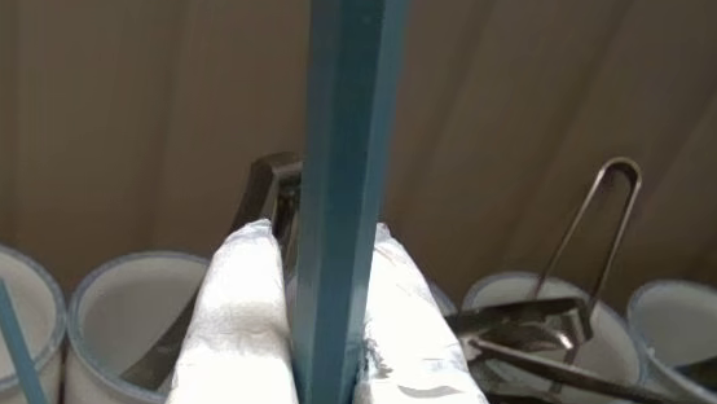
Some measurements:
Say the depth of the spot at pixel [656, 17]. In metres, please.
0.469 metres
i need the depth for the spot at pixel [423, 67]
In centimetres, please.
44.6 centimetres
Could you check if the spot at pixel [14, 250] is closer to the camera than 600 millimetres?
yep
